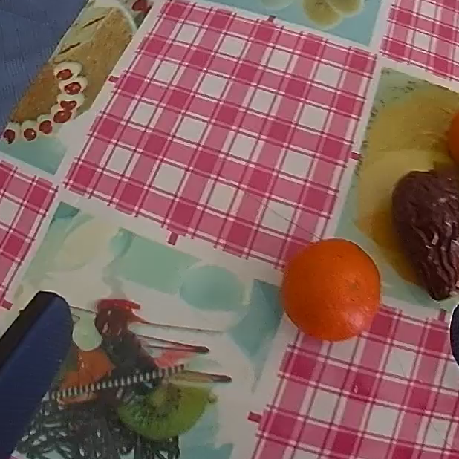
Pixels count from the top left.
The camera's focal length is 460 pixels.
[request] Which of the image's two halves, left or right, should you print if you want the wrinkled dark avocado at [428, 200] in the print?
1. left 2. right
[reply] 2. right
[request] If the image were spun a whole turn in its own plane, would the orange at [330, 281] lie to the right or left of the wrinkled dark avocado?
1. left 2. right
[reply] 1. left
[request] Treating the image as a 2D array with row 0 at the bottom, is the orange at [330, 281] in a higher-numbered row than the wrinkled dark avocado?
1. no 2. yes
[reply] 1. no
